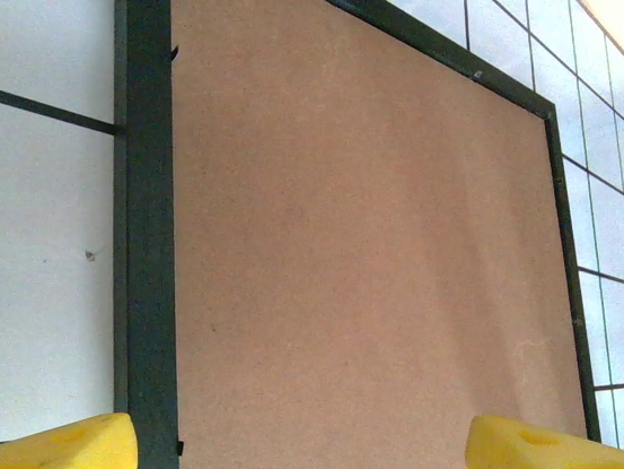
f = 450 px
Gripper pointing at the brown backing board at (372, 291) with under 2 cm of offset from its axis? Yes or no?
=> No
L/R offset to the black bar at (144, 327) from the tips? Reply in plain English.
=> The lateral move that lines the hand up with the black bar at (144, 327) is 4.9 cm left.
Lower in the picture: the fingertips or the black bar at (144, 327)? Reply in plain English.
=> The fingertips are lower in the picture.
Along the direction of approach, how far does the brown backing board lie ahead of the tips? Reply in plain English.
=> Along the tool axis, the brown backing board sits beyond the tool tip by 12.2 cm.
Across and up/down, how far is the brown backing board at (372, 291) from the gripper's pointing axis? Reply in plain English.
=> The sideways and vertical offset from the gripper's axis to the brown backing board at (372, 291) is 3.6 cm right and 3.2 cm down.
